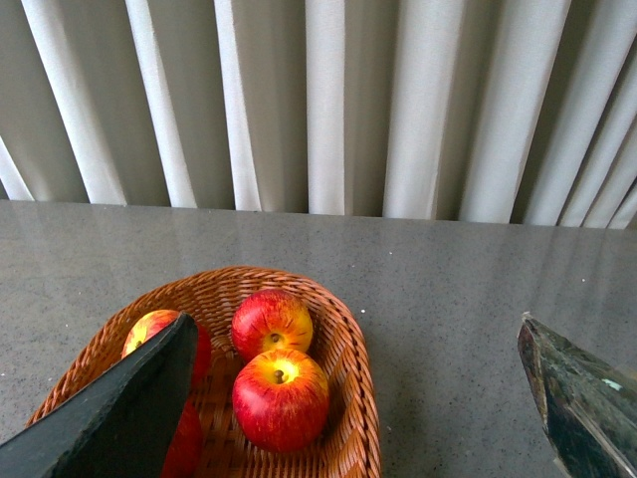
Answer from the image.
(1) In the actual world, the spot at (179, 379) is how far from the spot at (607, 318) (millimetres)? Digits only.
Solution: 535
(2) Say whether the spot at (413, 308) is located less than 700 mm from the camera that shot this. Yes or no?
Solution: Yes
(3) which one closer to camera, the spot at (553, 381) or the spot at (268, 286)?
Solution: spot at (553, 381)
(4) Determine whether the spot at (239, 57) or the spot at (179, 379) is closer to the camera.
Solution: spot at (179, 379)
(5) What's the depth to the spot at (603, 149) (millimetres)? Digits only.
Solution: 574
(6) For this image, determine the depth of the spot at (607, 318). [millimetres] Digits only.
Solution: 467
